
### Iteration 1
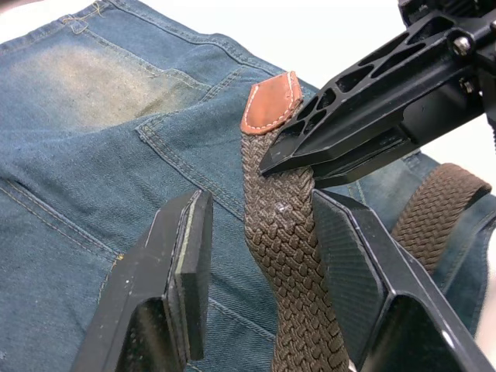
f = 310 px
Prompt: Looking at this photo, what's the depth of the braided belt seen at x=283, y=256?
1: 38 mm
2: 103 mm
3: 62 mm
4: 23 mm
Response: 2


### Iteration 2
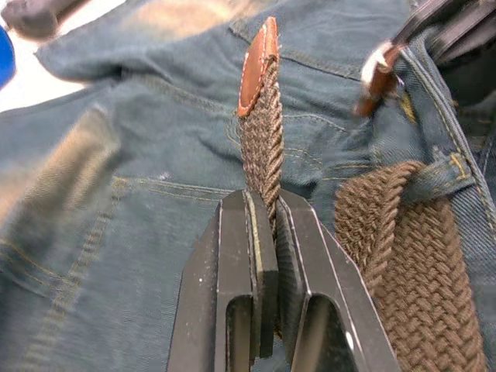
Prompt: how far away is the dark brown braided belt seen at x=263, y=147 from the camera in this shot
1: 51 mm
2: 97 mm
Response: 2

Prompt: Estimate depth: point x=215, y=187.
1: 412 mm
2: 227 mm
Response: 2


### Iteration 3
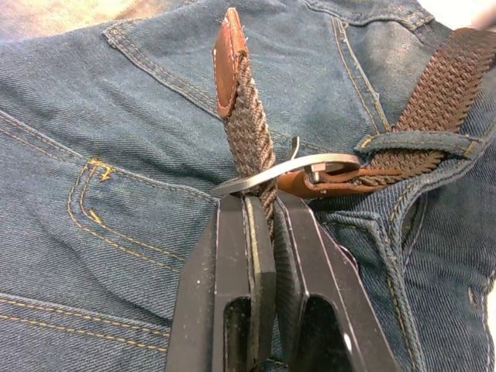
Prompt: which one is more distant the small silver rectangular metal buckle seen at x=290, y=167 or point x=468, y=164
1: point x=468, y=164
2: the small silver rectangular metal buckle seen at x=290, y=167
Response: 1


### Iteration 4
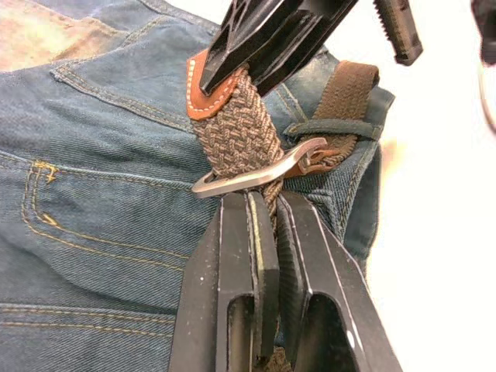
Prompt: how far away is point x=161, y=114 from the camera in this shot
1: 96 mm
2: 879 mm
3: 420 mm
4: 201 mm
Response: 4


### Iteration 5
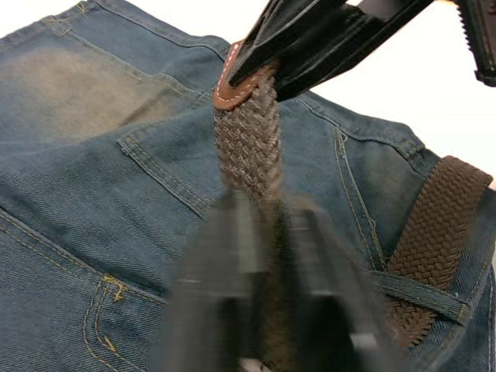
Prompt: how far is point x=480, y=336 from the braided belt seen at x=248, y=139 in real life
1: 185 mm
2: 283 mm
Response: 1

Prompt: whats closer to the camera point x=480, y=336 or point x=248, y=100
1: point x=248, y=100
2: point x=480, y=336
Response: 1

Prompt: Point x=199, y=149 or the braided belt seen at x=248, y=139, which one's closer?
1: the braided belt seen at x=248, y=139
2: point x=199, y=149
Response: 1


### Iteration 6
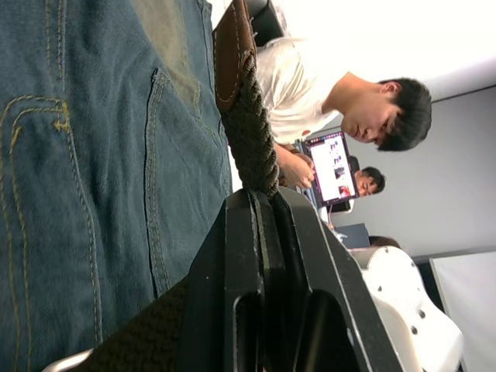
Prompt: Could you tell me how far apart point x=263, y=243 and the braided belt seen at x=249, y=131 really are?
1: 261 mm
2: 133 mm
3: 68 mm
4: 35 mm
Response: 4

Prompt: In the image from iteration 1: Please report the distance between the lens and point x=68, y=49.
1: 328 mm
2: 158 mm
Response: 1

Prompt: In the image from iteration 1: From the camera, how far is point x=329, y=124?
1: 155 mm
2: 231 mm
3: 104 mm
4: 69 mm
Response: 3

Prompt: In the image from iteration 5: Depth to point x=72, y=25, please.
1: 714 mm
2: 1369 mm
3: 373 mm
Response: 3

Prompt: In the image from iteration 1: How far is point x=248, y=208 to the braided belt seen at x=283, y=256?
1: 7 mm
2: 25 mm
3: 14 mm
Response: 2

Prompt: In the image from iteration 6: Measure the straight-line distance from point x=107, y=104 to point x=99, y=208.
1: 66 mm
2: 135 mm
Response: 1

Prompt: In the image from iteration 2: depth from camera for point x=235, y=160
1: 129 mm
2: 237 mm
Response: 2

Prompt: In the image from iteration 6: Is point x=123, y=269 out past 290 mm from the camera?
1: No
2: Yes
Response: 1

